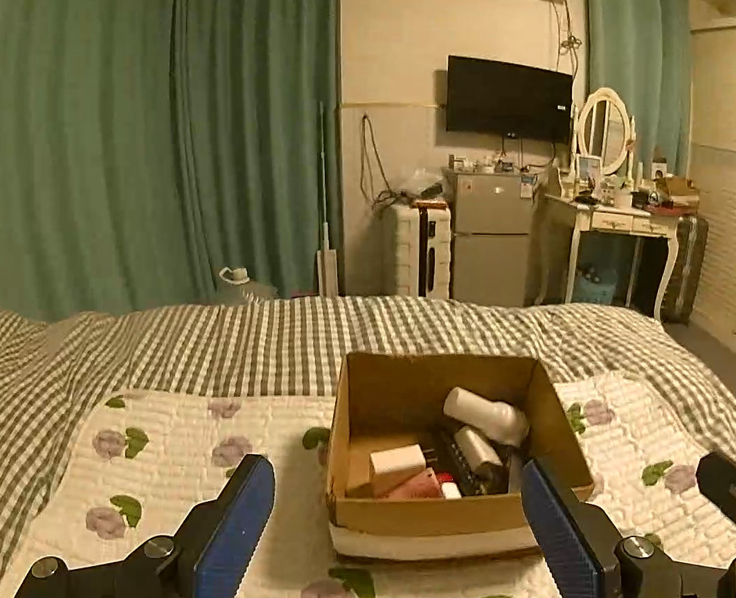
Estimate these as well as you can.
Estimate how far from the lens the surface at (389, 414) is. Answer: 0.479 metres.
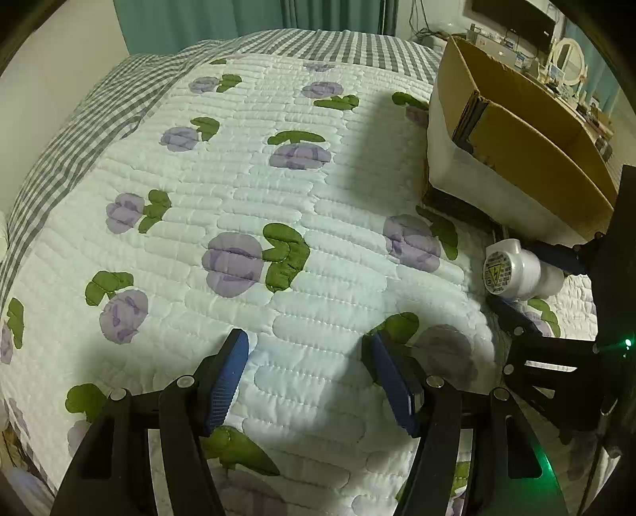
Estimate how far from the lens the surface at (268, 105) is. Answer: 0.228 metres.
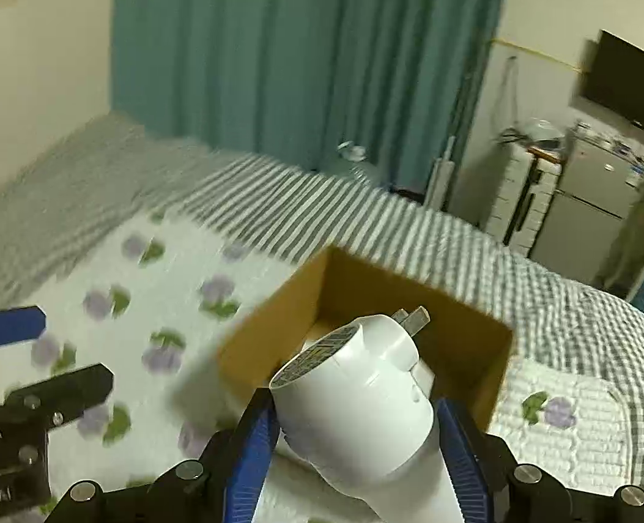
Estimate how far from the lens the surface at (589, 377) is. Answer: 0.379 metres.
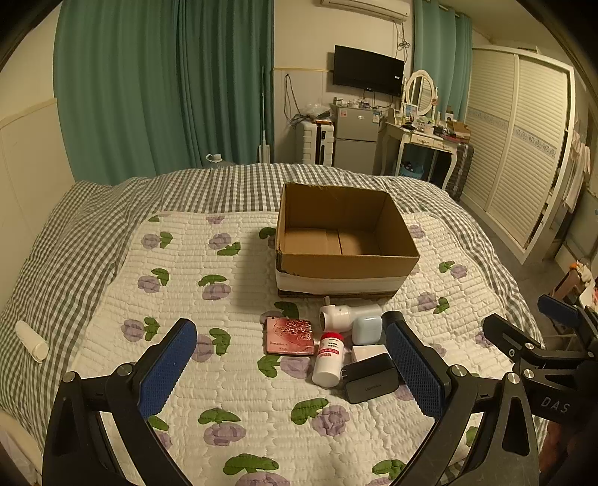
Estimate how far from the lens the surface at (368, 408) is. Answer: 0.223 metres.
